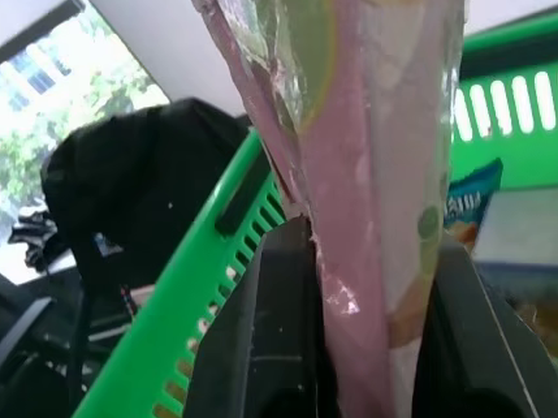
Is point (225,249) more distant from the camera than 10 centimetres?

Yes.

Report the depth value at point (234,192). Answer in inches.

12.7

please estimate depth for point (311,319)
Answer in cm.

6.4

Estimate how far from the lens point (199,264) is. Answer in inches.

11.6

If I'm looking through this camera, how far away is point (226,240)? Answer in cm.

31.2

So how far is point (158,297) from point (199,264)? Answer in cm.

3.1

